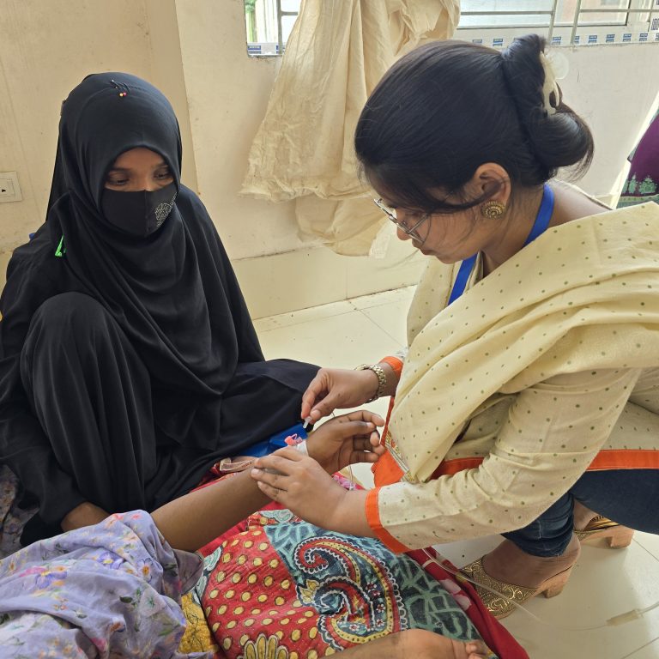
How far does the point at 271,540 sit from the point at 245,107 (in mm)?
1541

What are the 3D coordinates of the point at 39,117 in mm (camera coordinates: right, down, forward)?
(-1012, -737, 1987)

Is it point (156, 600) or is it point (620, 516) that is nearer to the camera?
point (156, 600)

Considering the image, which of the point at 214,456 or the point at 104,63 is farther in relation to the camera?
the point at 104,63

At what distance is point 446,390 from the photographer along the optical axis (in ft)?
3.01

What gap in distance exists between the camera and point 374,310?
2.56 m

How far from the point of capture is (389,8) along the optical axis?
1.92m

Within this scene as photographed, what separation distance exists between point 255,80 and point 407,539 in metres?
1.70

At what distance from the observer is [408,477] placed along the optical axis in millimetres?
996

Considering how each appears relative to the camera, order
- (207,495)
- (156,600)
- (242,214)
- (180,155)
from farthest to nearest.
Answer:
(242,214) > (180,155) > (207,495) > (156,600)

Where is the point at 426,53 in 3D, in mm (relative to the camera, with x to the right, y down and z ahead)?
(127, -361, 746)

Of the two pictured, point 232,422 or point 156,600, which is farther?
point 232,422

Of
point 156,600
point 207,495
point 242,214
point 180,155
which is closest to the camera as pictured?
point 156,600

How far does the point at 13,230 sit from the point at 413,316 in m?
1.63

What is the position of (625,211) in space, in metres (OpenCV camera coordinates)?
(0.42, -0.17, 0.81)

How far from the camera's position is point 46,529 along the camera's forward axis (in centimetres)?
118

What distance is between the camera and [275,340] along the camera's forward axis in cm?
233

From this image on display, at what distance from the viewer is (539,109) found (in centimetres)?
72

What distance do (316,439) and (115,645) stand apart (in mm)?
525

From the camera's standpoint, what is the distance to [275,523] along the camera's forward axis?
1.22 m

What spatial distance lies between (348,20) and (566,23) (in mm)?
1371

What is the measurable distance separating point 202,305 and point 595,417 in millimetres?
977

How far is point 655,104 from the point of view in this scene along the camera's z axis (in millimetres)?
2936
